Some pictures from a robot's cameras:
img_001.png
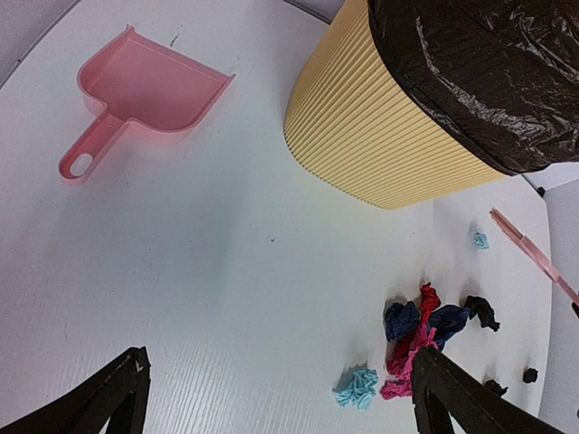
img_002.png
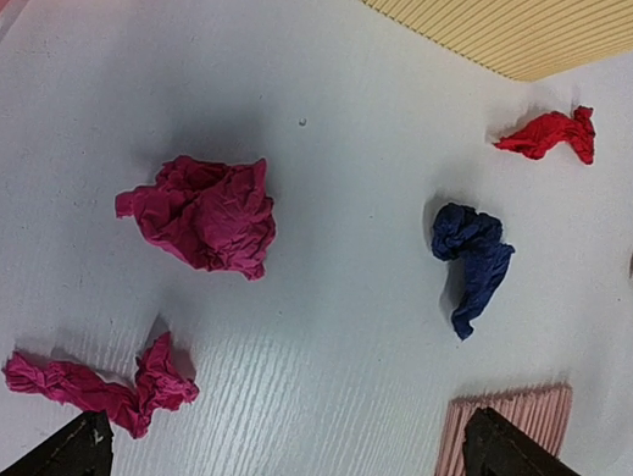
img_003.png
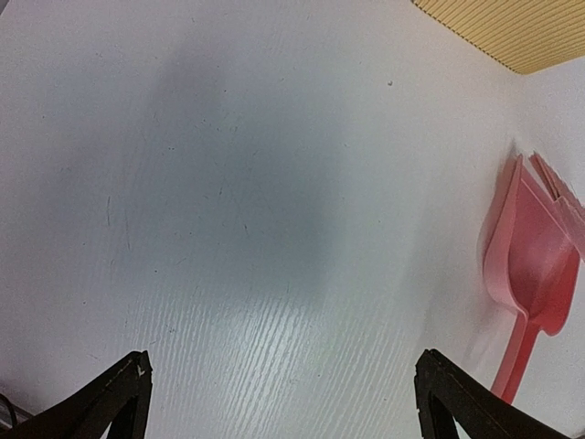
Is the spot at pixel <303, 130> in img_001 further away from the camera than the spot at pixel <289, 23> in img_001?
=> No
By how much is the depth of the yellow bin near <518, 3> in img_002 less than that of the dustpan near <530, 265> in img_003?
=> 5.6 centimetres
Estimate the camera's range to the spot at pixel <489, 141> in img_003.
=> 21.7 centimetres
